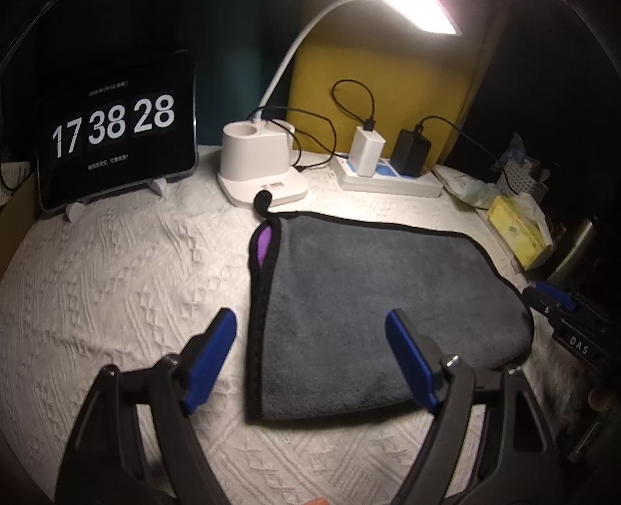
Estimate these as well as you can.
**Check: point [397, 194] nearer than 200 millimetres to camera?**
No

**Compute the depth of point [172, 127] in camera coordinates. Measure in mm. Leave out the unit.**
238

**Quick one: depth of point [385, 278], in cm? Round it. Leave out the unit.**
22

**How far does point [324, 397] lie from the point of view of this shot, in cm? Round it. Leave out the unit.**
13

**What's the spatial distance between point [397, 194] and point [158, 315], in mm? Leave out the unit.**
353

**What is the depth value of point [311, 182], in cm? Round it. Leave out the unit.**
32

